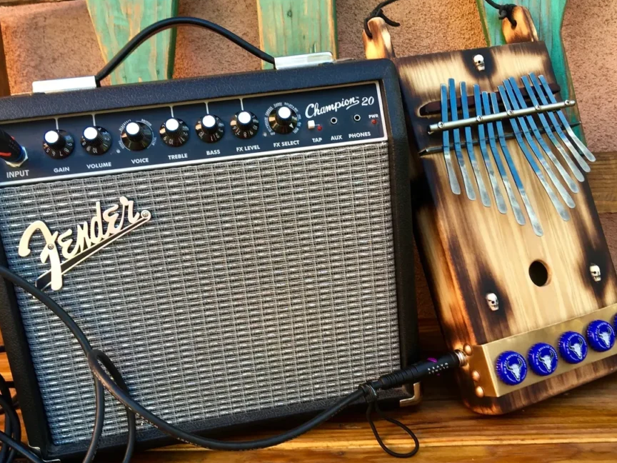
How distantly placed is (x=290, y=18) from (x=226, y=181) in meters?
0.40

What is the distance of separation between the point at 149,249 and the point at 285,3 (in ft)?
1.58

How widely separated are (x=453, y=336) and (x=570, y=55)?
575mm

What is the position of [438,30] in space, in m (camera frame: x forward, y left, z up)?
(0.87, -0.22, 0.34)

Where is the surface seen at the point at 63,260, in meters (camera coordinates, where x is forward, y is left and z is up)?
(0.49, 0.24, -0.03)

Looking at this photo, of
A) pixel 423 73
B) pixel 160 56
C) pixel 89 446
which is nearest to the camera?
pixel 89 446

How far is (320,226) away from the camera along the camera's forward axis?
0.53 meters

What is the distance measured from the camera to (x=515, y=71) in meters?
0.64

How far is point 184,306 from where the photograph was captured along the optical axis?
1.70 ft

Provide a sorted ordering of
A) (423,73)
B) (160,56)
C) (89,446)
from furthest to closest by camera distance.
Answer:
(160,56), (423,73), (89,446)

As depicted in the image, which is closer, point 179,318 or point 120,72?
point 179,318

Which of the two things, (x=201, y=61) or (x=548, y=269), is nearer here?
(x=548, y=269)

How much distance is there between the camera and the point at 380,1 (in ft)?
2.83

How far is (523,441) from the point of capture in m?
0.54

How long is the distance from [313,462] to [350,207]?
27 centimetres

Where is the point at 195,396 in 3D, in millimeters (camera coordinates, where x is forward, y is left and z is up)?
(537, 122, -179)

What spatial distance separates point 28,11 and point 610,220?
110cm

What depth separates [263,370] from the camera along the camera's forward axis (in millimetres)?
547

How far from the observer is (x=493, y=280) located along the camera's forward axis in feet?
1.90

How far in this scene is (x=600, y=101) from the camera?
88cm

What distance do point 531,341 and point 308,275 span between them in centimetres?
26

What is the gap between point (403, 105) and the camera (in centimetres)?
61

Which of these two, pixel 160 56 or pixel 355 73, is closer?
pixel 355 73
